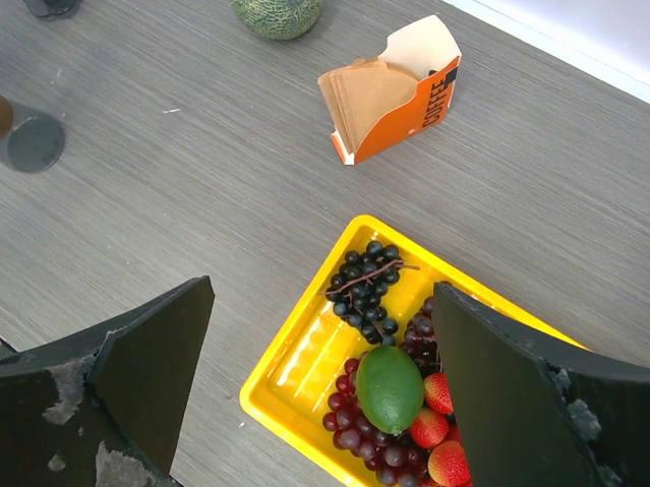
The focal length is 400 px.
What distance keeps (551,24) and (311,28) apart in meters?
0.317

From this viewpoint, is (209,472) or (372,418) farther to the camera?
(209,472)

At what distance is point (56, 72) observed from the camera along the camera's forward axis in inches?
22.51

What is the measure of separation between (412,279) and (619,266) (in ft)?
0.804

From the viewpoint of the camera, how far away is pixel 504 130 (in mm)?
503

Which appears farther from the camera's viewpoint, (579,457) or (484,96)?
(484,96)

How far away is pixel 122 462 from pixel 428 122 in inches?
19.02

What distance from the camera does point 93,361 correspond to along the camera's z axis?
0.076 meters

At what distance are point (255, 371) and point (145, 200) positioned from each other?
0.275 m

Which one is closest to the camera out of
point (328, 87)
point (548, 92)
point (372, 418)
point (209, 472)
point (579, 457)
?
point (579, 457)

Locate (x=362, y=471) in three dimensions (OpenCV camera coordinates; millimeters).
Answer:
(39, 237, 412)

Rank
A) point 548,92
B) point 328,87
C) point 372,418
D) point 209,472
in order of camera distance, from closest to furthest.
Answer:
point 372,418 → point 328,87 → point 209,472 → point 548,92

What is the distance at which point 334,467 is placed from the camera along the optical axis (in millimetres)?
398

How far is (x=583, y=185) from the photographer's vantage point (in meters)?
0.483

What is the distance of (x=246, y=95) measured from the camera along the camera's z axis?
54.1 cm

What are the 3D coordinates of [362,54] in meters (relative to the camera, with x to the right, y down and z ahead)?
(0.051, -0.256, 0.536)

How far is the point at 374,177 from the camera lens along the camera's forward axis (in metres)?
0.507

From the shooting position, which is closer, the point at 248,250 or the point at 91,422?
the point at 91,422

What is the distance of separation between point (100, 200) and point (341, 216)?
32.5 centimetres

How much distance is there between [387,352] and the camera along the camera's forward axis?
0.389 m

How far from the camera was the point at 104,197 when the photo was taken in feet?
1.752

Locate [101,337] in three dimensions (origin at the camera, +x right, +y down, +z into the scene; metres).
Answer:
(-0.050, 0.021, 0.089)

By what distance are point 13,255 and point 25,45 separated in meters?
0.313
